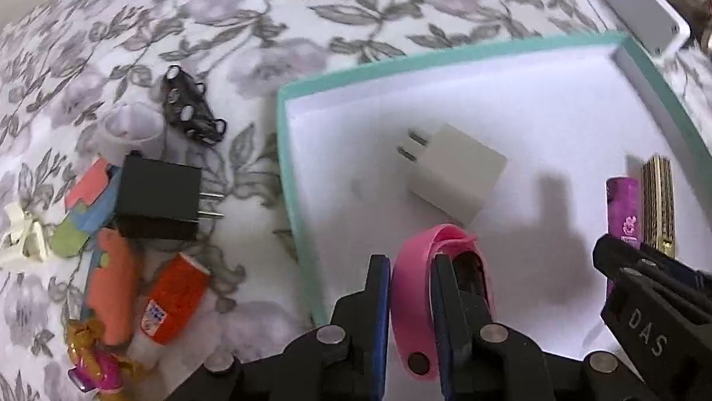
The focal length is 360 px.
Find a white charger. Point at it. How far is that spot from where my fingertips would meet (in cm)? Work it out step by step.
Where the fingertips would meet: at (405, 267), depth: about 13.1 cm
White charger: at (456, 176), depth: about 18.6 cm
Forward = object depth - fingertip depth = 18.6 - 13.1 = 5.5 cm
Right of the fingertips: about 2.7 cm
Down from the fingertips: about -3.3 cm
Straight-line distance = sqrt(forward^2 + right^2 + down^2) = sqrt(5.5^2 + 2.7^2 + (-3.3)^2) = 7.0 cm
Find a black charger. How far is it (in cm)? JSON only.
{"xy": [159, 205], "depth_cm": 16.3}
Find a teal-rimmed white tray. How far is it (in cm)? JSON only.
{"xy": [347, 74], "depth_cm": 21.4}
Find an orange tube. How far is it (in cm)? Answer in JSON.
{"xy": [176, 304], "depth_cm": 15.5}
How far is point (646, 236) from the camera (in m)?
0.200
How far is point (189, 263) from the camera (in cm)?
16.5
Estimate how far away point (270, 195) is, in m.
0.205
